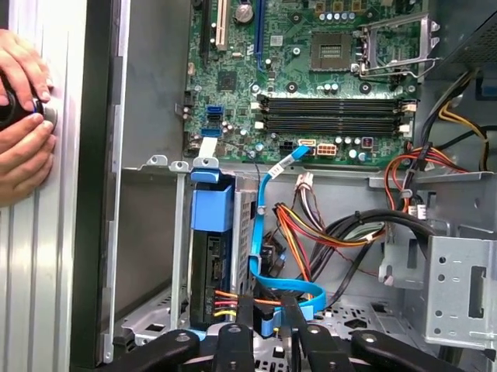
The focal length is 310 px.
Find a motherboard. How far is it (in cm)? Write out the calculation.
Pixel: (287, 74)
Edge pixels: (187, 76), (417, 84)
Apparent size = √((417 − 187)² + (84 − 76)²) = 230 px
Actual size ≈ 24.7 cm
Distance = focal length × actual size ÷ apparent size = 310 × 24.7 ÷ 230 = 33.3 cm
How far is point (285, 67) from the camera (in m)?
0.334
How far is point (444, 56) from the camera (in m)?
0.272
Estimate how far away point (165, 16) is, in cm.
30.7
